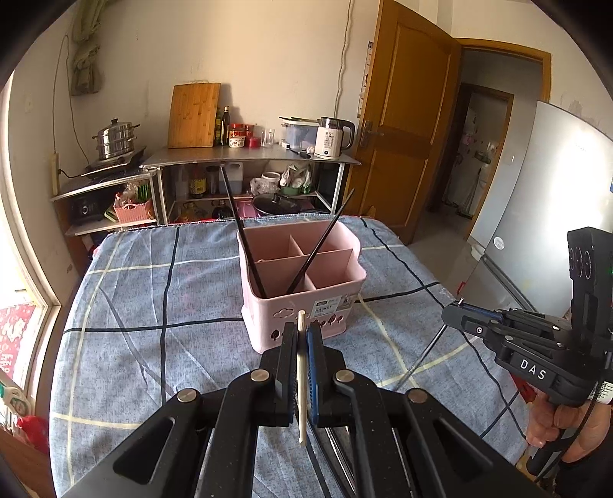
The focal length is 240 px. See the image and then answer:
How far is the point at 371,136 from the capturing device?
4.191 feet

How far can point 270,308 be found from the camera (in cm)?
25.4

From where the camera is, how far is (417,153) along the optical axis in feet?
4.721

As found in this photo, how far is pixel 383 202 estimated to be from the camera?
5.437 ft

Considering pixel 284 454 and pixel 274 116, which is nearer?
pixel 284 454

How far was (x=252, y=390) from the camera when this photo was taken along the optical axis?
0.233ft

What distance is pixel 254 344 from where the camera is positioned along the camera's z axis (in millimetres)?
314

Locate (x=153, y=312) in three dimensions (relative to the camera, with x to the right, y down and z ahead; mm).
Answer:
(-243, 71, 321)

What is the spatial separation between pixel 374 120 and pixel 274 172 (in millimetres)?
784

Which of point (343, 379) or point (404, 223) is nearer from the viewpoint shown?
point (343, 379)

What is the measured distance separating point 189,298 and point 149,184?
3.418 ft

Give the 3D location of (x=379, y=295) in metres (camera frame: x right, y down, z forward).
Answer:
(0.141, 0.052, 0.426)

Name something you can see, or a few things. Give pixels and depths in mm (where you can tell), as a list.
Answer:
- pale chopstick (302, 383)
- blue checked tablecloth (153, 299): 339 mm
- pink basket (307, 303): 274 mm
- thin metal chopstick (425, 354)

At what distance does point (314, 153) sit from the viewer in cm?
124.6

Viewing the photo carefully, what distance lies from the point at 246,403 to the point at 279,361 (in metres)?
0.025

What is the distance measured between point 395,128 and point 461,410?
62.12 inches

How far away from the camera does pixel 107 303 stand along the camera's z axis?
0.306m

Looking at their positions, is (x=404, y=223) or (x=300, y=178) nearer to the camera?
(x=300, y=178)
